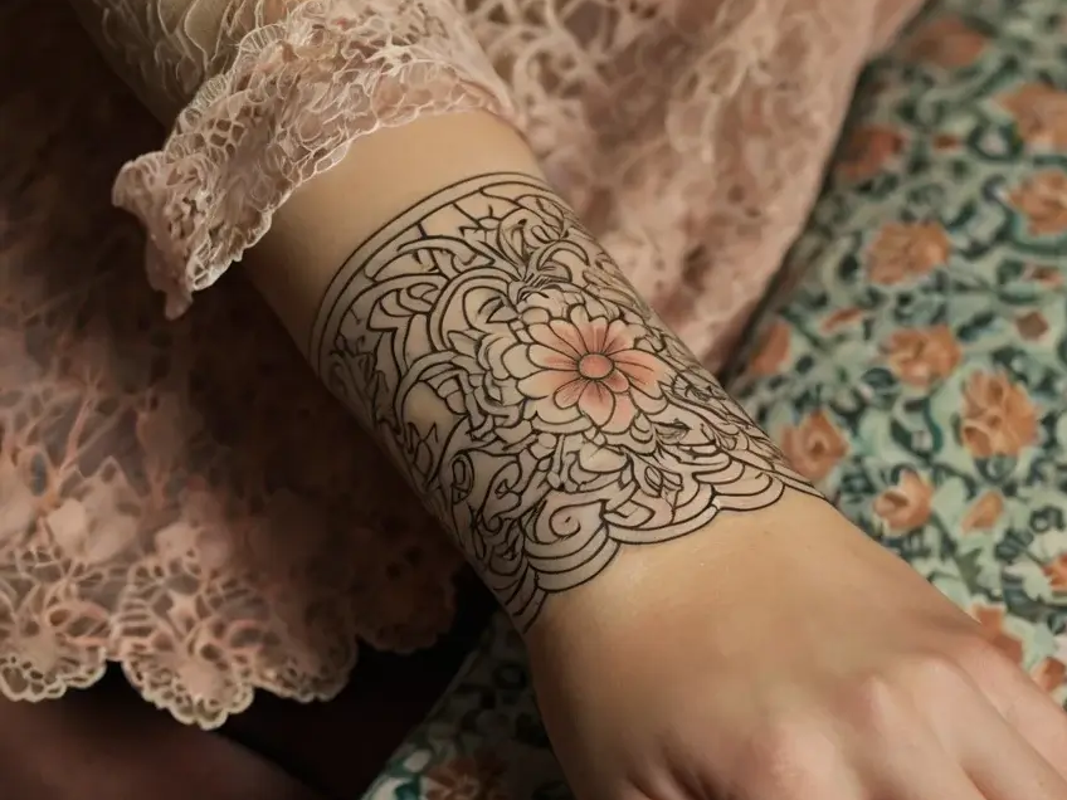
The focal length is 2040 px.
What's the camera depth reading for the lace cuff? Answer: 16.7 inches
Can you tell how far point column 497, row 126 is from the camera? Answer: 17.7 inches
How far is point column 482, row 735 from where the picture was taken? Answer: 17.8 inches
